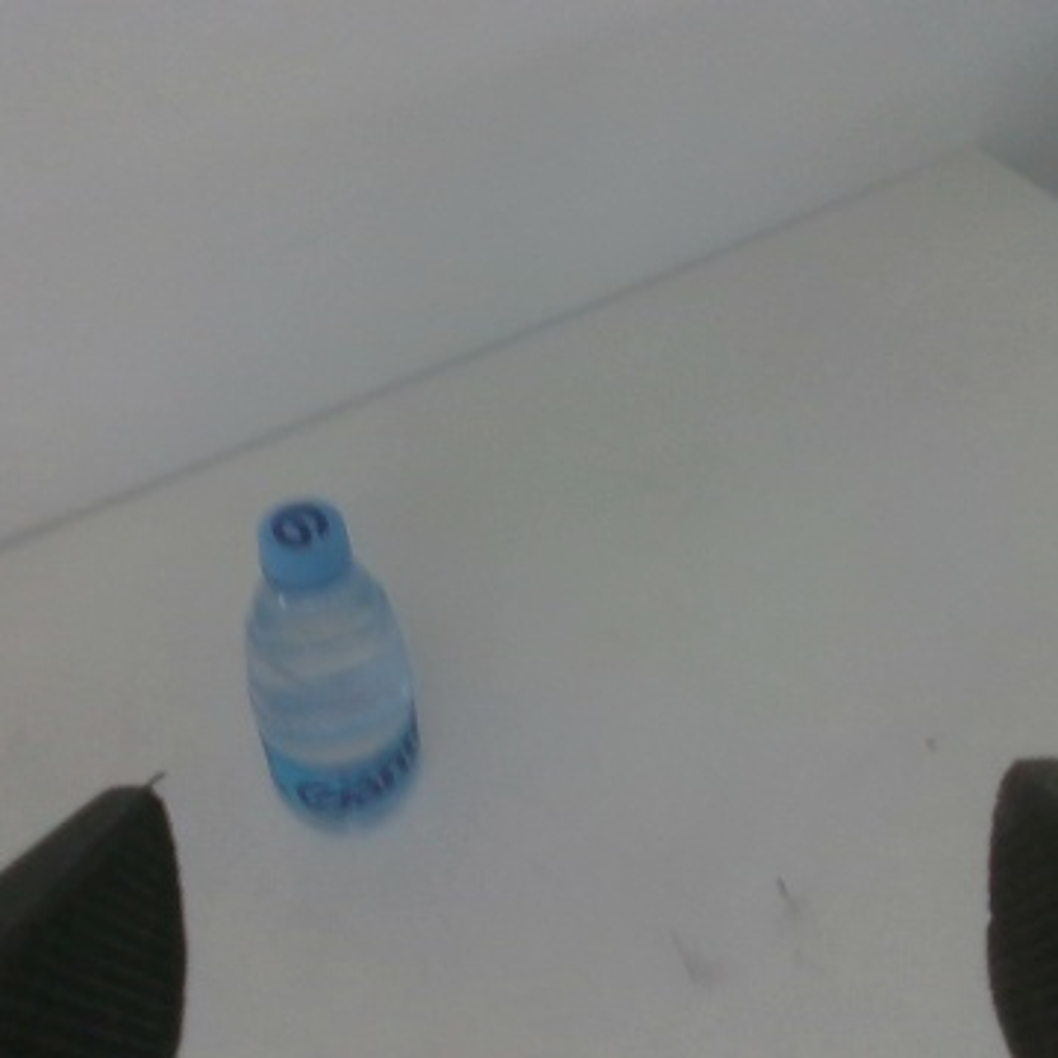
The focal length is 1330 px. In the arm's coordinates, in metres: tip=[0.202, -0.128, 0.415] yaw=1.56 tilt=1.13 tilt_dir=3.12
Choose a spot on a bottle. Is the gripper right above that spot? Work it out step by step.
Bottle: at (327, 659)
Spot straight below the gripper: below the image
Offset right in the image ≈ -0.077 m
Offset up in the image ≈ 0.232 m
Image right, in the arm's axes = (cos(yaw), sin(yaw)) = (cos(1.56), sin(1.56)) = (0.011, 1.000)
Image up, in the arm's axes = (-sin(yaw), cos(yaw)) = (-1.000, 0.011)
Move = offset right * image right + offset up * image up = -0.077 * (0.011, 1.000) + 0.232 * (-1.000, 0.011) = (-0.233, -0.074) m
Goal = tip + move = (0.202, -0.128) + (-0.233, -0.074) = (-0.031, -0.202) m
Length of the move = sqrt((-0.233)^2 + (-0.074)^2) = 0.244 m
Lined up (within 0.02 m)? 0.244 >= 0.02, so no
